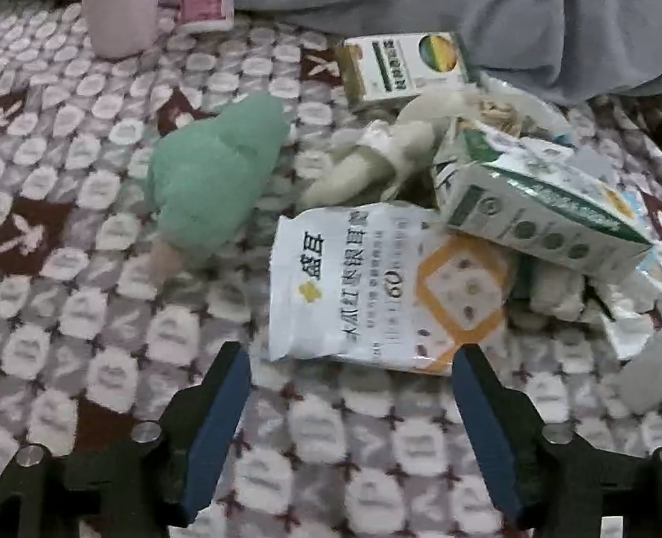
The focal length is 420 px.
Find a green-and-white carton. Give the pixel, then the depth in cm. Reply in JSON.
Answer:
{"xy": [547, 213], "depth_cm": 16.2}

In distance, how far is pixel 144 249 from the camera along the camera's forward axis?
20.6 centimetres

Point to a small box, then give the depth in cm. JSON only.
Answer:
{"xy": [407, 70], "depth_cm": 27.6}

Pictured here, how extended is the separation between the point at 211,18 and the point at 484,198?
0.284 m

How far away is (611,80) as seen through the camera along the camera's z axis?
0.281 m

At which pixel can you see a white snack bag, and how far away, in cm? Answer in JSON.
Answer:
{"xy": [390, 291], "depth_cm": 19.5}

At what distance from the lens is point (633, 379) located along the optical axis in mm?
175

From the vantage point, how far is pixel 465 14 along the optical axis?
0.919 feet

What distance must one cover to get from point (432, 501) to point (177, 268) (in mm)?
152

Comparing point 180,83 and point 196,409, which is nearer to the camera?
point 196,409

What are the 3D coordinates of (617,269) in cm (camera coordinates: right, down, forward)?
(14.9, 0.1, 18.3)

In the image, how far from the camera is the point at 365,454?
0.545ft

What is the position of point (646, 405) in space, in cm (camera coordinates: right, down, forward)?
(16.8, 7.6, 17.0)

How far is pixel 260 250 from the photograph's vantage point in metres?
0.217

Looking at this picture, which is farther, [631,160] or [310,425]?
[631,160]

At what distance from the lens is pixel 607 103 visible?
0.317 meters

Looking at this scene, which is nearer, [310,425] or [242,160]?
[310,425]

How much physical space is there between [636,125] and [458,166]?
327 millimetres

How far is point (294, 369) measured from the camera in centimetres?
18.3

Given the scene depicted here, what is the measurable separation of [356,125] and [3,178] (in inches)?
9.96

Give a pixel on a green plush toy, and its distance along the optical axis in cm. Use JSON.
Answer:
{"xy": [213, 179], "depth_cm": 17.9}
